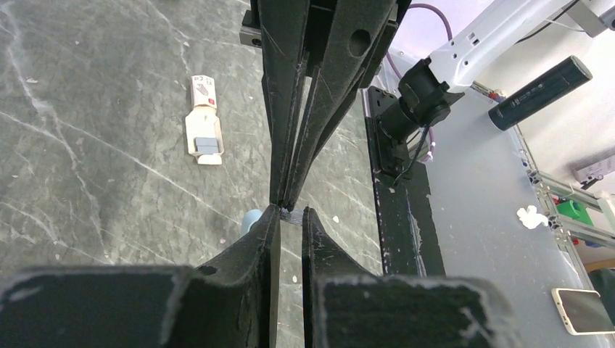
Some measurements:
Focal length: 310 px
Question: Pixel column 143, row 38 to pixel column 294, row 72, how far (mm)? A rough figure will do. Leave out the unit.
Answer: 404

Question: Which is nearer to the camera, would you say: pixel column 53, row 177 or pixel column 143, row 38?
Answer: pixel column 53, row 177

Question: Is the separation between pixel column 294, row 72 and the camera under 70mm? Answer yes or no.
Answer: no

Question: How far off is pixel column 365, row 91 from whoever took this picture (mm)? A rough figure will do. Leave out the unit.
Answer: 616

